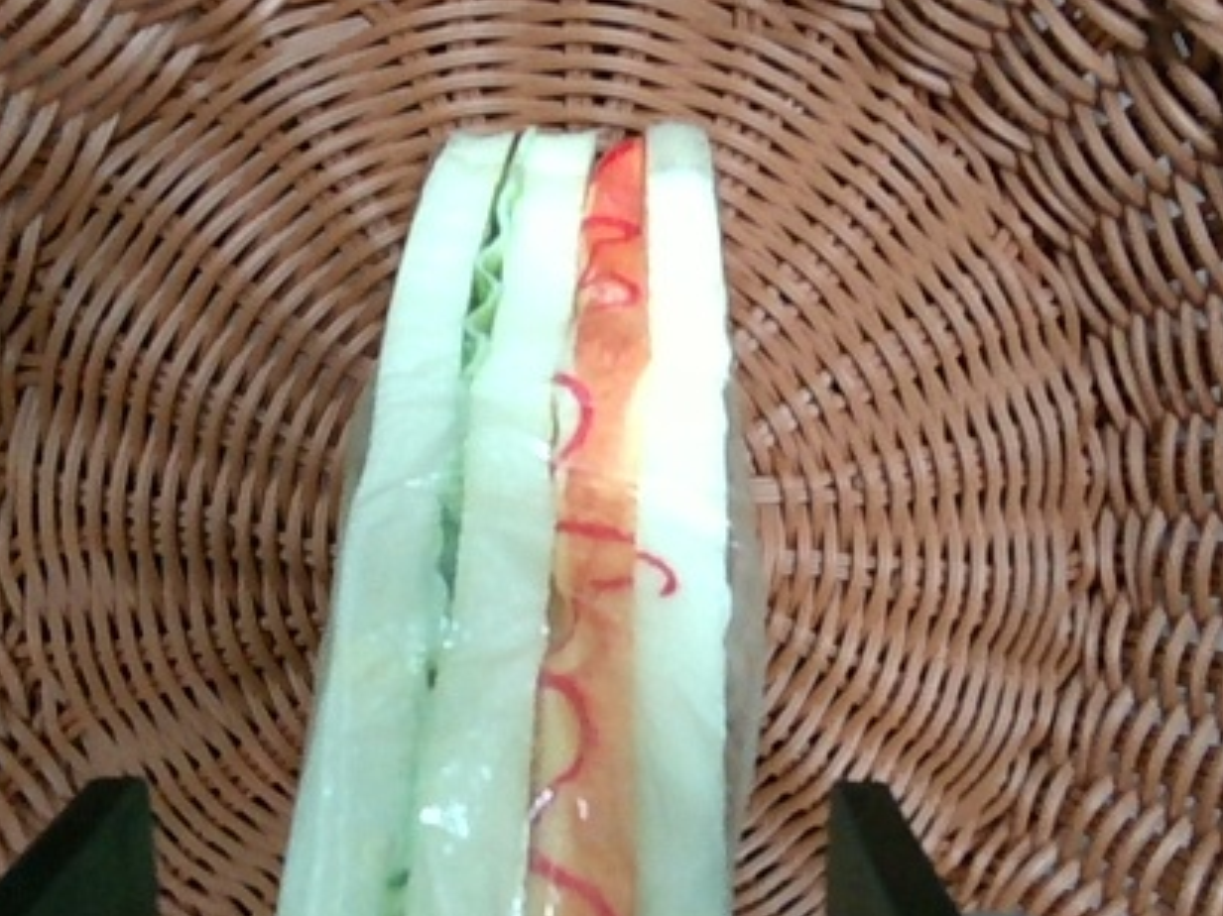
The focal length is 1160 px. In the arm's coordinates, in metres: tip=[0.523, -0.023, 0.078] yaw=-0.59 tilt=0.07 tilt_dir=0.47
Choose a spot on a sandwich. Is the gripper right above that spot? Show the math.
Sandwich: pixel (537, 682)
Where the gripper would land: (499, 798)
Offset right in the picture ≈ 0.006 m
Offset up in the picture ≈ 0.026 m
Picture right, in the arm's axes = (cos(yaw), sin(yaw)) = (cos(-0.59), sin(-0.59)) = (0.831, -0.556)
Picture up, in the arm's axes = (-sin(yaw), cos(yaw)) = (0.556, 0.831)
Move = offset right × picture right + offset up × picture up = 0.006 × (0.831, -0.556) + 0.026 × (0.556, 0.831) = (0.019, 0.018) m
Goal = tip + move = (0.523, -0.023) + (0.019, 0.018) = (0.542, -0.005) m
Distance to move = √(0.019² + 0.018²) = 0.026 m
Lined up (within 0.02 m)? 0.026 ≥ 0.02, so no
